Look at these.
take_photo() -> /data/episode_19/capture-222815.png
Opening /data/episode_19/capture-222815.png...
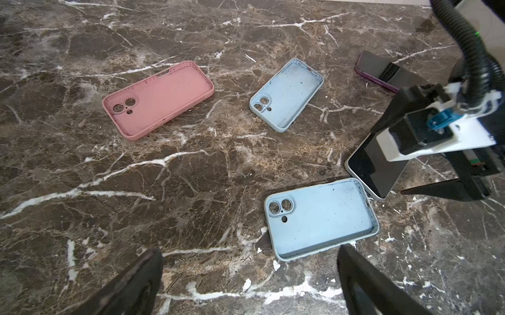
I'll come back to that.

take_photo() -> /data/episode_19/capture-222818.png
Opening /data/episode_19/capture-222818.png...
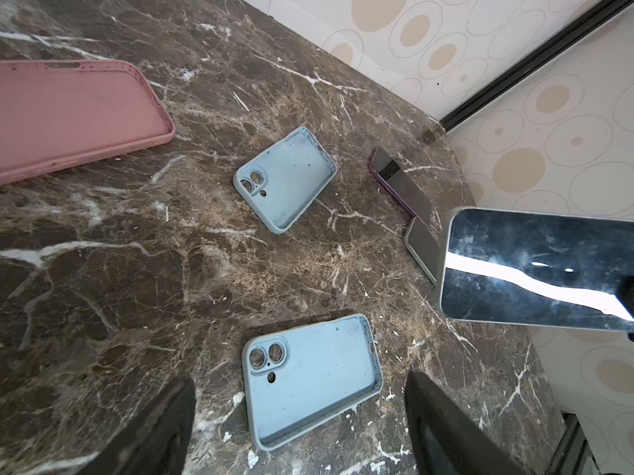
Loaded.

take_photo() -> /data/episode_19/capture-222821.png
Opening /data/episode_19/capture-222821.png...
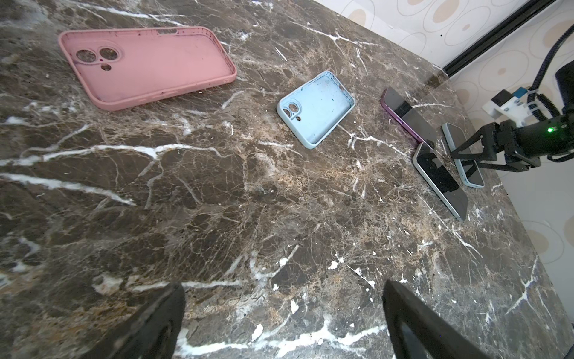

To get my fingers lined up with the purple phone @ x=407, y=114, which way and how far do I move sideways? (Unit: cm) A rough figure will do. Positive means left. -26
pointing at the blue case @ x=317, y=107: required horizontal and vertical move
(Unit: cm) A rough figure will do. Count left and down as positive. -5, -4
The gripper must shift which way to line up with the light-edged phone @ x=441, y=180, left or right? right
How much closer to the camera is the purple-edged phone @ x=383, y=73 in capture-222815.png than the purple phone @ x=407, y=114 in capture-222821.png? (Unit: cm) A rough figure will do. 5
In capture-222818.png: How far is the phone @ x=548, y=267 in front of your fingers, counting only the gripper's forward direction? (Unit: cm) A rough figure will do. 8
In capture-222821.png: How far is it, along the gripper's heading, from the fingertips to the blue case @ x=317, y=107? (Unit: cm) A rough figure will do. 26
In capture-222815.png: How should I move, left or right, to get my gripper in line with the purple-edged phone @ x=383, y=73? right
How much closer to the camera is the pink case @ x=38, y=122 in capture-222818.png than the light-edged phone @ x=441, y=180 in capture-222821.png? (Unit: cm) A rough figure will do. 20
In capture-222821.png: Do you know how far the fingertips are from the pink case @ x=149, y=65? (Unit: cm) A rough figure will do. 24
